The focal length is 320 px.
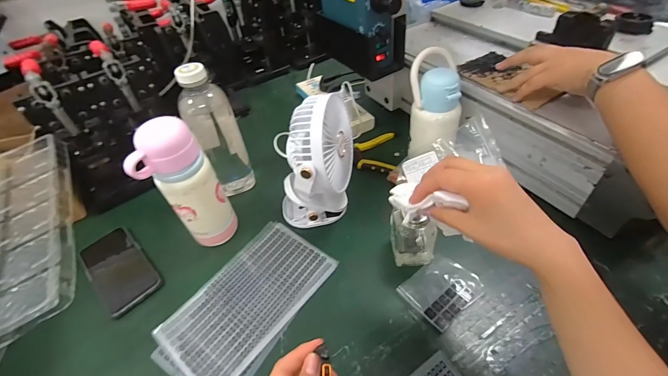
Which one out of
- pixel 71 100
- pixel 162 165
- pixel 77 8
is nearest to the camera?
pixel 162 165

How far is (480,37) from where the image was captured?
2.185 ft

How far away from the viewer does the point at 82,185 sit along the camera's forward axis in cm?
61.7

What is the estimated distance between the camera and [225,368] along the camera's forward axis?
39.8 cm

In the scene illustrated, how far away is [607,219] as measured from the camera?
17.26 inches

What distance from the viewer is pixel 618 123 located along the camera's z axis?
38.6 cm

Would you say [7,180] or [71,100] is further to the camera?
[71,100]

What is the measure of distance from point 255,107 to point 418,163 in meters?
0.464

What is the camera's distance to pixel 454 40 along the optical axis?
67.4 cm

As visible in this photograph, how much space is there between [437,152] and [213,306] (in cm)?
42.2

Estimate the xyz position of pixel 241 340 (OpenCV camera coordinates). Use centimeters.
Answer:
(-11.8, 19.6, 42.0)

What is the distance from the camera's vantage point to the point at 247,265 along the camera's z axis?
1.632 feet

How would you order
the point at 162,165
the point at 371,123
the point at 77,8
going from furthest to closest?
the point at 77,8 > the point at 371,123 > the point at 162,165

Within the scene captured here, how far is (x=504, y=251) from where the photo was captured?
280 mm

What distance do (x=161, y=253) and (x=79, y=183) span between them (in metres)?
0.242

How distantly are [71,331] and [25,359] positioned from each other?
58mm

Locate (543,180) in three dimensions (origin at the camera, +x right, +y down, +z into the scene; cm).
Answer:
(32.2, -1.2, 48.9)

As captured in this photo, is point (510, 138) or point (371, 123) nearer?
point (510, 138)

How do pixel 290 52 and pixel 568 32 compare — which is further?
pixel 290 52

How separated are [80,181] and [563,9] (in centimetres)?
105.7

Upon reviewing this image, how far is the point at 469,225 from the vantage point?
0.294m

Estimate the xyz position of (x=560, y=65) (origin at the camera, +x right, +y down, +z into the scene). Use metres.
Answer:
(0.309, -0.167, 0.432)

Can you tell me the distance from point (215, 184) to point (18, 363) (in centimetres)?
33.5
